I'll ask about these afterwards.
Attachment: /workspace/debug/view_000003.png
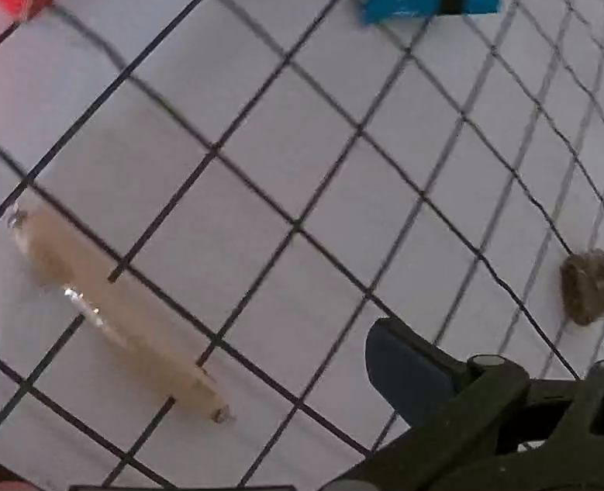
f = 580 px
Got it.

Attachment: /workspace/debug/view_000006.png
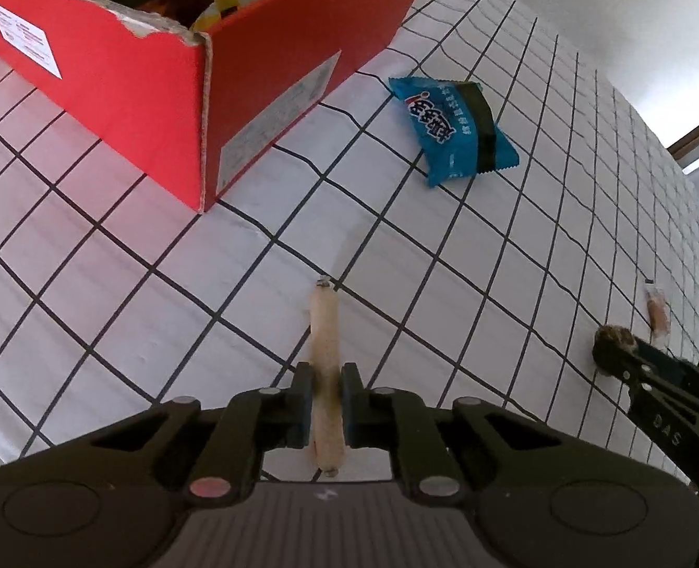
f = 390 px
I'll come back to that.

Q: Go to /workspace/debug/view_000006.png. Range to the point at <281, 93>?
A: 15.6 cm
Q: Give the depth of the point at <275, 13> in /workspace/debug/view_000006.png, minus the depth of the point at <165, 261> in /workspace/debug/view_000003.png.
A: -7.2 cm
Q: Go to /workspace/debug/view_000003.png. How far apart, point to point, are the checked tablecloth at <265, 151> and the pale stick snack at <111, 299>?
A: 7.1 cm
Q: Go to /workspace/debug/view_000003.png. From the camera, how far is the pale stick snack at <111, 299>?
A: 16.2 cm
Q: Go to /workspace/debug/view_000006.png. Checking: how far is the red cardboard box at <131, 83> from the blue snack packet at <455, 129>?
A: 17.3 cm
